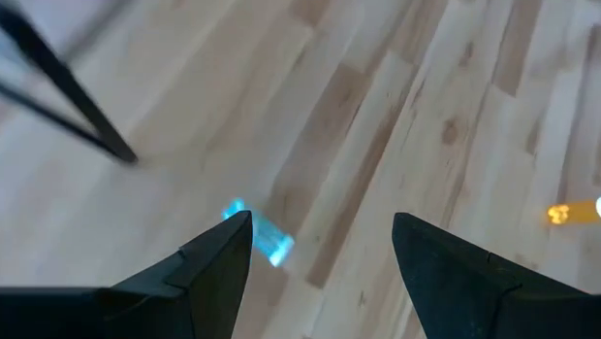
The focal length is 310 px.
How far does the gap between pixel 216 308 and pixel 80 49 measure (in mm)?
327

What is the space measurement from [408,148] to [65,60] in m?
0.354

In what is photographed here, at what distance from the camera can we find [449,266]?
0.246 ft

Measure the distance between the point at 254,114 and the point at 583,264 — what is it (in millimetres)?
421

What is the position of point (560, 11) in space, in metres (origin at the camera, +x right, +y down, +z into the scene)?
(0.399, -0.242, 0.479)

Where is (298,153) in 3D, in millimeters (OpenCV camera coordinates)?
(-2, -16, 321)

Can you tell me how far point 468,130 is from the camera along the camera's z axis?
0.379 meters

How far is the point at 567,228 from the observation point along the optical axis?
1.234 feet

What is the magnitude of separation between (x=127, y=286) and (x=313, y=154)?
0.896 feet

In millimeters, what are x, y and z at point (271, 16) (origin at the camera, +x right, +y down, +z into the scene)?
(-32, -171, 354)

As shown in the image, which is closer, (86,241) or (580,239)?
(86,241)

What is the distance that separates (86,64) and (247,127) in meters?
0.160

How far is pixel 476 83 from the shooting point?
401 millimetres

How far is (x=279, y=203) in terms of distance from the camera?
0.306m

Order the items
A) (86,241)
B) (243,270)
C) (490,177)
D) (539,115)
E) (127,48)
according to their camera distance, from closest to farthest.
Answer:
(243,270) → (86,241) → (127,48) → (490,177) → (539,115)

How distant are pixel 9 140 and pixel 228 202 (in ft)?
0.627

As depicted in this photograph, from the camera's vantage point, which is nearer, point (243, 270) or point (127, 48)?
point (243, 270)

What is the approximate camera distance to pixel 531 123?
1.329 feet

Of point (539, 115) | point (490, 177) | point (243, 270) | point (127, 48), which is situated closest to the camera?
point (243, 270)

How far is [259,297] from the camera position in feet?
0.921

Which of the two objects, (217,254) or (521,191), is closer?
(217,254)

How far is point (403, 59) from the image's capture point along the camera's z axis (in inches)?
15.05

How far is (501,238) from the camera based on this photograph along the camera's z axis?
353mm
